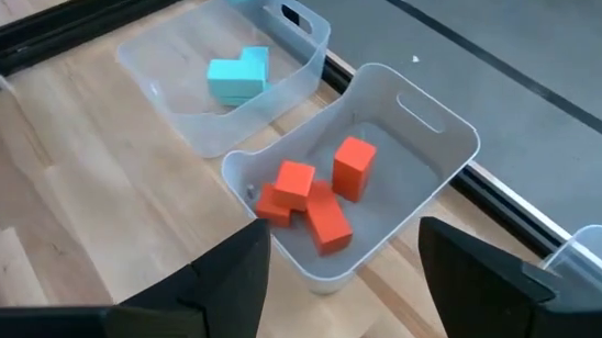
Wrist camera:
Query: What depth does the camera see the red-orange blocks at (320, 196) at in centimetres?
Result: Around 33.3cm
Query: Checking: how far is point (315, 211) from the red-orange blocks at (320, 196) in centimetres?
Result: Around 1.6cm
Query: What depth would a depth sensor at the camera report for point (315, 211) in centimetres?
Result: Around 32.4cm
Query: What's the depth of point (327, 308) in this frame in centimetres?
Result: Around 31.1cm
